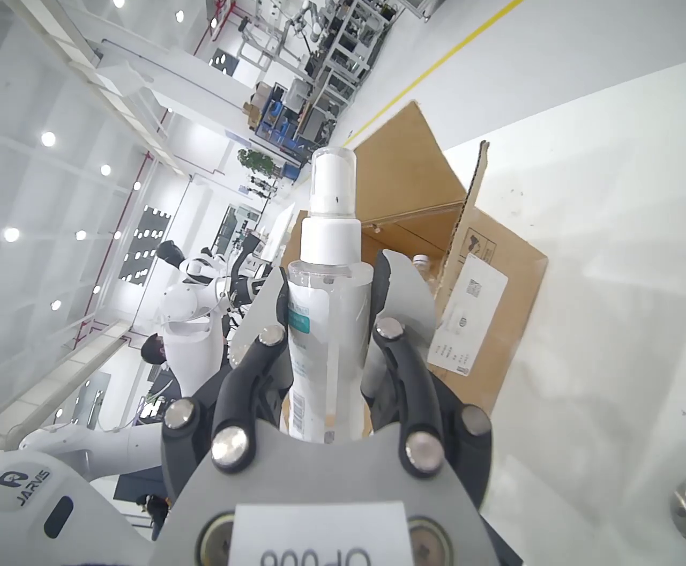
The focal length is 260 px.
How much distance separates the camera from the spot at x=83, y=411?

249.3 in

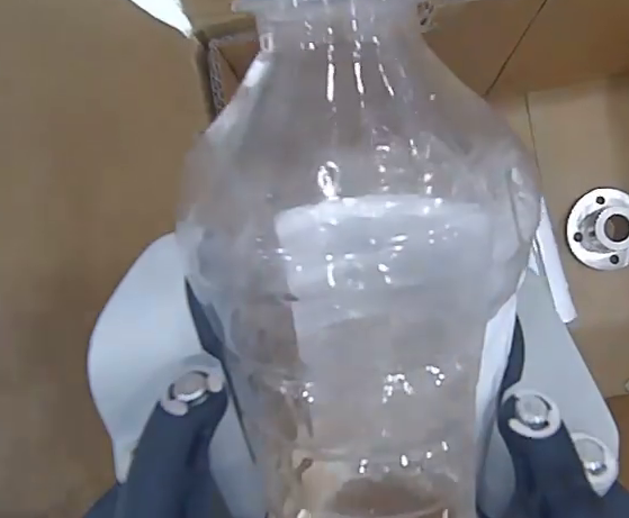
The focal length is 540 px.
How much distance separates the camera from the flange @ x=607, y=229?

14.0 in

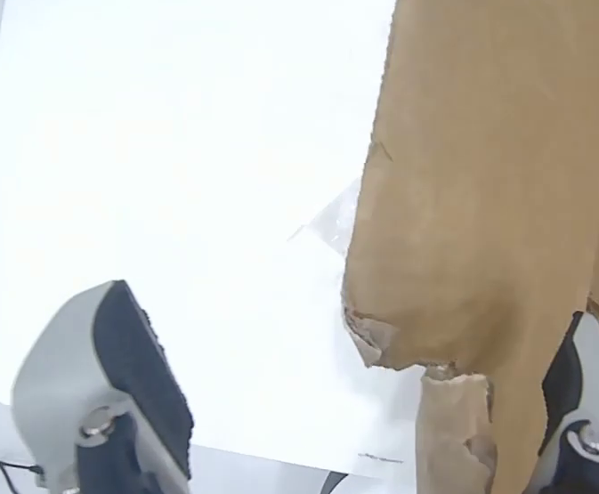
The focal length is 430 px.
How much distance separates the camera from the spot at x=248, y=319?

13.5 in

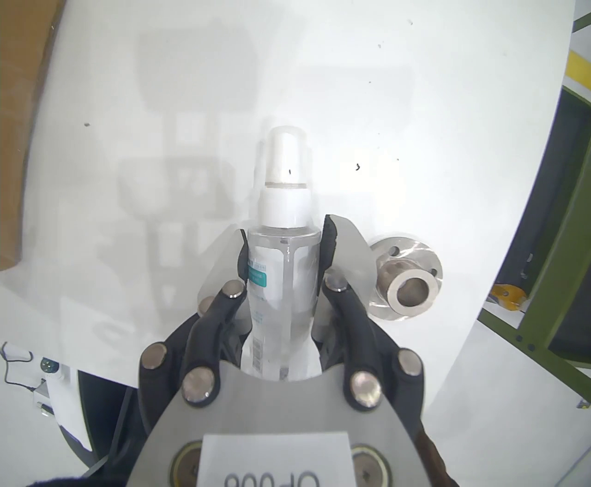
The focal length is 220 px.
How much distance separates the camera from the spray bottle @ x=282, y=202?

4.0 in

